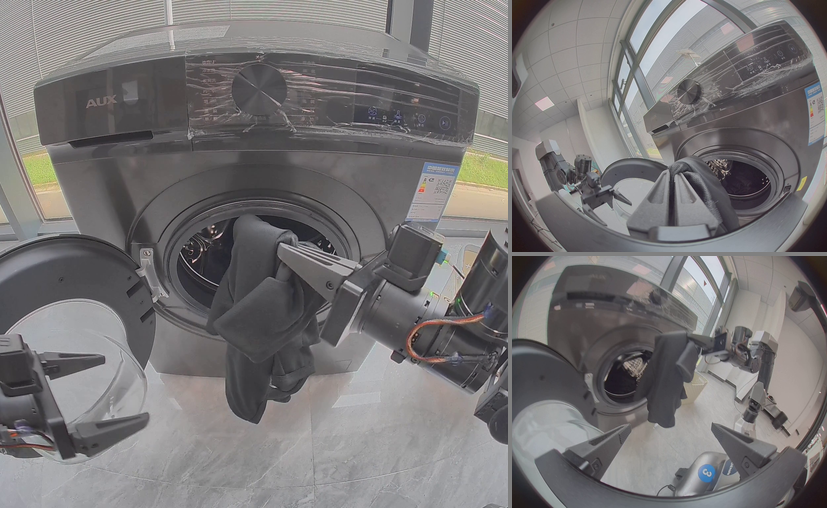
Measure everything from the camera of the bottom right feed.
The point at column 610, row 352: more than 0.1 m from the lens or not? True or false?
True

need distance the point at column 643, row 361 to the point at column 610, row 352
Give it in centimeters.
The vector from the point at column 643, row 361 to the point at column 610, row 352 has a length of 47.7 cm.

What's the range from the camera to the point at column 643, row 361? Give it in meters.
The range from the camera to the point at column 643, row 361 is 0.689 m.

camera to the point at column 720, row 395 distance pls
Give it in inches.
From the lens, the point at column 720, row 395 is about 61.8 in away.

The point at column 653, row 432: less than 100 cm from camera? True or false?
True

